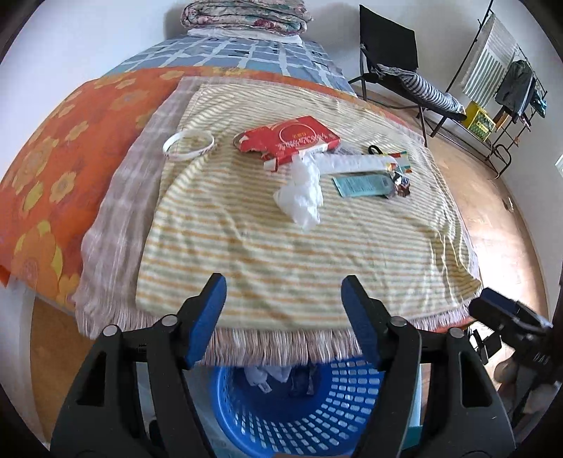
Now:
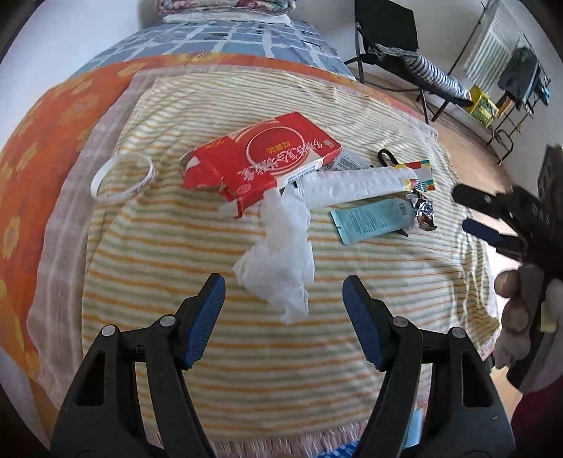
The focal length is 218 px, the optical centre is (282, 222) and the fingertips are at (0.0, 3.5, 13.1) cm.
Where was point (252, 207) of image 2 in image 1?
[283, 165]
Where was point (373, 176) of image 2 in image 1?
[363, 158]
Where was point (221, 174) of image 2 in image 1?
[264, 145]
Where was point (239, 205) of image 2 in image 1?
[276, 162]
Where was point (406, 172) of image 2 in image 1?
[388, 158]
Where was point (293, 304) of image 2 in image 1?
[310, 214]
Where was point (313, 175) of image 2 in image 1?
[321, 154]
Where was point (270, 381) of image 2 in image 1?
[293, 277]
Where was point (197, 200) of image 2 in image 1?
[246, 162]
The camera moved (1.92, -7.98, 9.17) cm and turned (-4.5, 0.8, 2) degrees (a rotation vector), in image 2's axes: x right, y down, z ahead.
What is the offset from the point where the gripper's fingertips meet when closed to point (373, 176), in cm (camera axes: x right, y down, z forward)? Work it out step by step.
In image 1: (363, 158)
Lens distortion: too large to triangulate
Depth by eye ≈ 22.1 cm
Right of the camera ≈ 10.1 cm
Down from the camera ≈ -5.0 cm
Offset = (right, down, depth) - fingertips = (10.1, -5.0, 22.1) - (0.0, 3.5, 13.1) = (10.1, -8.5, 9.0) cm
Between the fingers? no
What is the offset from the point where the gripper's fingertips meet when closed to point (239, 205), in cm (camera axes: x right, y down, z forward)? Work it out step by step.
In image 1: (276, 162)
Lens distortion: small
With the camera's turn undone = (276, 162) rotated by (4.5, -0.8, -2) degrees = (270, 143)
Disparity in y = 143 - 205 = -62 px
Pixels from centre = 143 - 222 = -79 px
Depth = (focal length × move down - pixels from centre × move ahead) / disparity = (218 × (-7.98) - (-79) × 9.17) / (-62) = (-1739.64 - (-724.43)) / (-62) = -1015.21 / (-62) = 16.4 cm
Right of the camera = (x - centre x) × depth / focal length = (239 - 282) × 16.4 / 218 = -3.2 cm
Down from the camera = (y - centre y) × depth / focal length = (205 - 222) × 16.4 / 218 = -1.3 cm
Offset = (right, down, depth) - fingertips = (-3.2, -1.3, 16.4) - (0.0, 3.5, 13.1) = (-3.2, -4.8, 3.3) cm
Between the fingers? no
